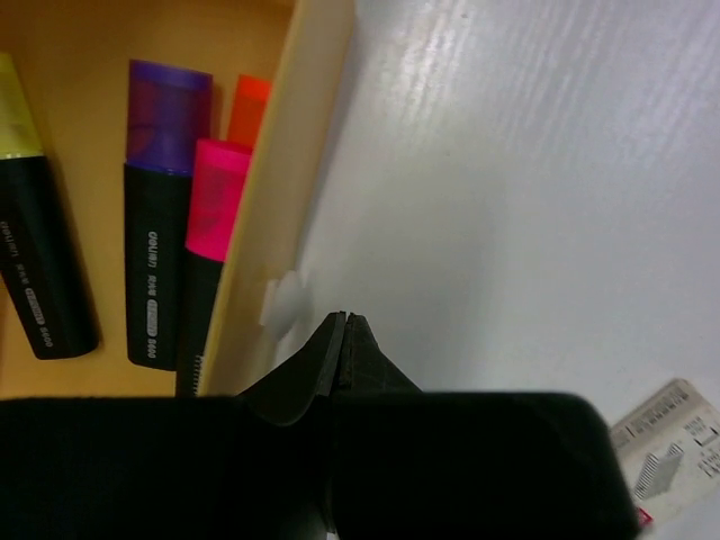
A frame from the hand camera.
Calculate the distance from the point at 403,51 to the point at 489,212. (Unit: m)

Estimated: 0.059m.

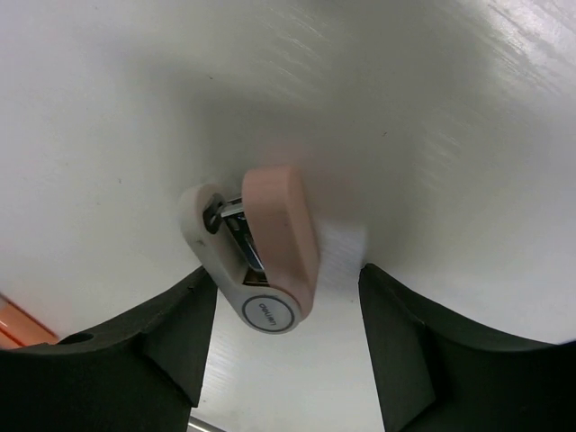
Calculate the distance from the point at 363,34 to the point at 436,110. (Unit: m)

Estimated: 0.031m.

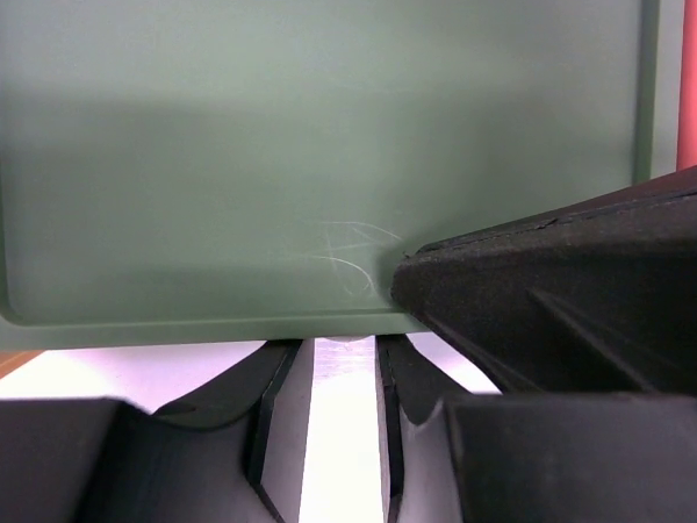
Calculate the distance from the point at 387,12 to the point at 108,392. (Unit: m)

Estimated: 0.156m.

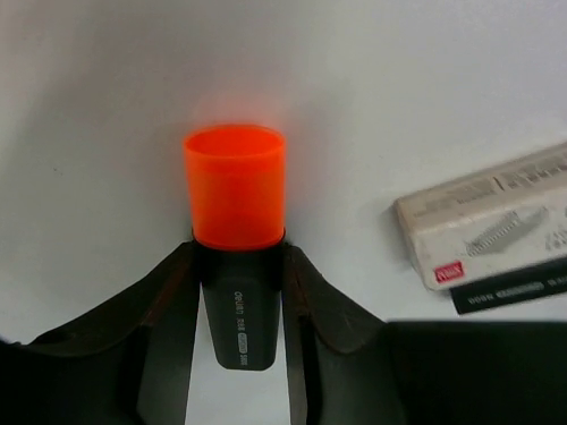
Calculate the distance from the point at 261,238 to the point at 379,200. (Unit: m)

Estimated: 0.040m.

